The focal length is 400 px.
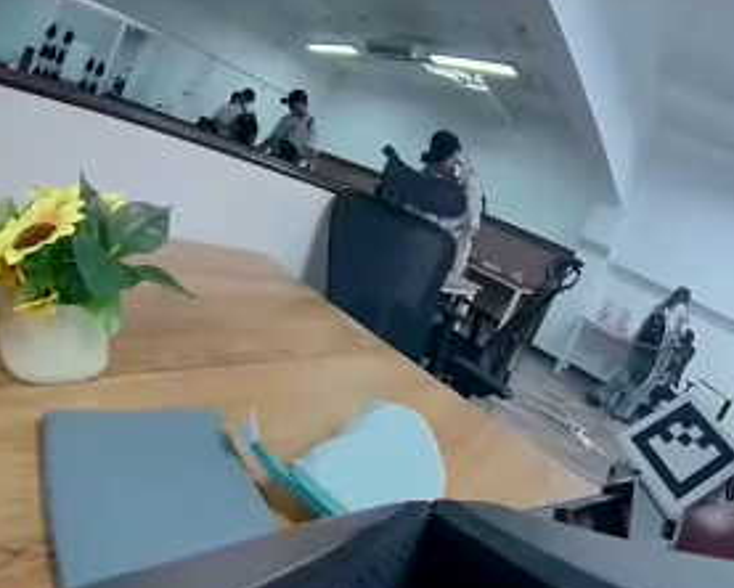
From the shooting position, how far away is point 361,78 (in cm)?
571.5

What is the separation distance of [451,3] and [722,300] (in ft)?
14.271

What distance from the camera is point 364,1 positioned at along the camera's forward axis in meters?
4.337

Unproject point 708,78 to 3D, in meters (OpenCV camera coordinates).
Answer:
(2.892, -1.958, 2.472)

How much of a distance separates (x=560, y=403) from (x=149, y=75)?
645.1 centimetres

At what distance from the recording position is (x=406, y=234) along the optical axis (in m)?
1.249

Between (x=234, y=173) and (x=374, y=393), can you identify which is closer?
(x=374, y=393)

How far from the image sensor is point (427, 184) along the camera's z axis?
1.202 meters

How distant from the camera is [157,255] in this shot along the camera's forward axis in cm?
71.8

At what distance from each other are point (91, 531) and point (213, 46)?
6.444 meters

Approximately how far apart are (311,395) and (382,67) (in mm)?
6104

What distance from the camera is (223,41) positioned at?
16.976ft

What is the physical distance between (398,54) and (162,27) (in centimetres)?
313.6

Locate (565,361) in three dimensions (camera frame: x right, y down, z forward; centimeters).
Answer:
(228.5, 79.1, 421.2)

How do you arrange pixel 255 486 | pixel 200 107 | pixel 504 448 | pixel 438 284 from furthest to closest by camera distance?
pixel 200 107
pixel 438 284
pixel 504 448
pixel 255 486

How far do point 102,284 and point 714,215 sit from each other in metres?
5.144

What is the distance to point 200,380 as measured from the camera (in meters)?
0.431

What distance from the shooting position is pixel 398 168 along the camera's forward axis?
117.4cm

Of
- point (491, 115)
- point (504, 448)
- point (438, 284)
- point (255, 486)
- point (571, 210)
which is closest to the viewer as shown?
point (255, 486)

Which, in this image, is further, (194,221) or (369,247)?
(369,247)

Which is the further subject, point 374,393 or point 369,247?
point 369,247

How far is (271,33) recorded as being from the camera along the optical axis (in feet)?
18.213

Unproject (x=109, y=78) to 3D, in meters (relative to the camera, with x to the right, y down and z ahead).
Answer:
(-3.535, -2.867, 4.728)
